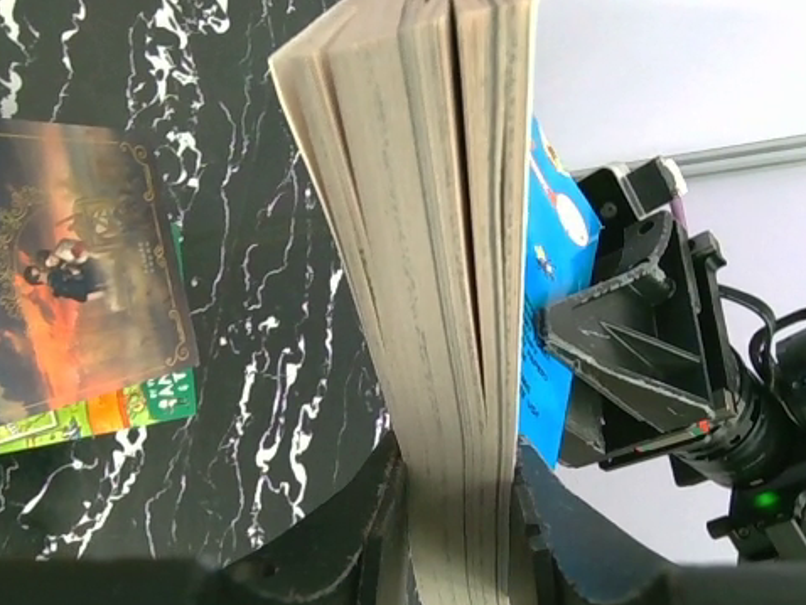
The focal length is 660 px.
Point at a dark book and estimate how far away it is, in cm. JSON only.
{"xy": [59, 309], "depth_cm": 34.2}
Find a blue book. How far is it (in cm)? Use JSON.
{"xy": [562, 221], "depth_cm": 24.8}
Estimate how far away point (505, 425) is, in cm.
11.4
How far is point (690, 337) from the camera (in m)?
0.252
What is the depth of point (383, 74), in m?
0.076
